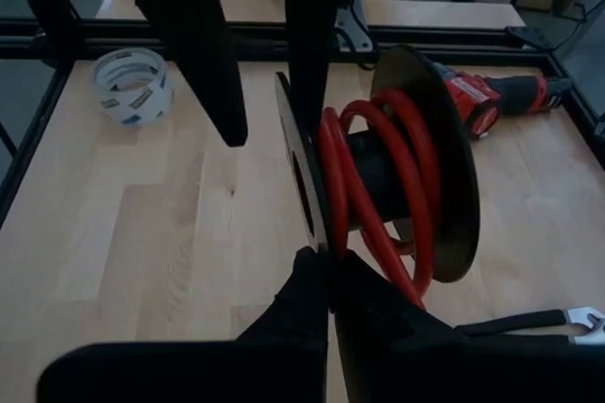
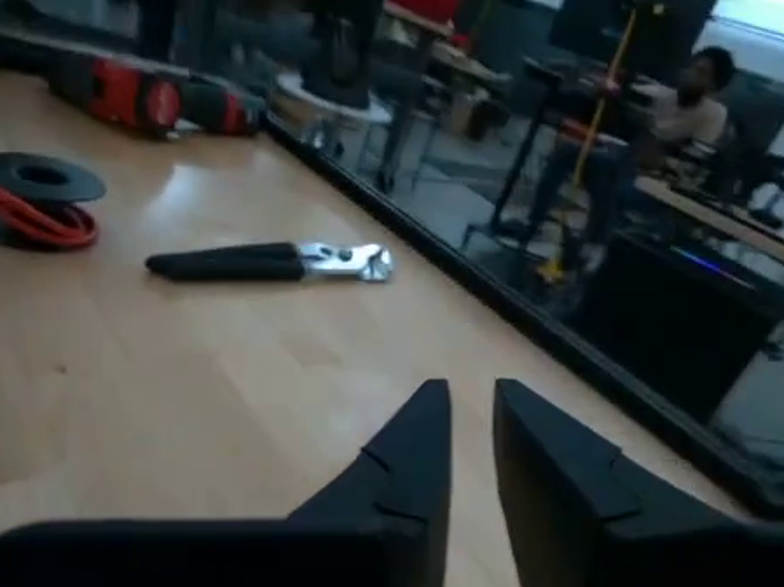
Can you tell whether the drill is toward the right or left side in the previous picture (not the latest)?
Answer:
right
